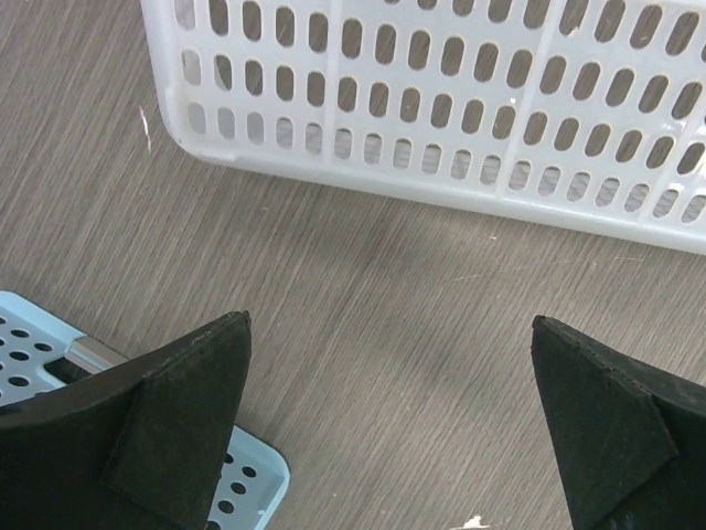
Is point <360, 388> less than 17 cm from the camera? no
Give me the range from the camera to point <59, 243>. 29 cm
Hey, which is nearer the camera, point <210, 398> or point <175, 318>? point <210, 398>
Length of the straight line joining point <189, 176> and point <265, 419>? 14 cm
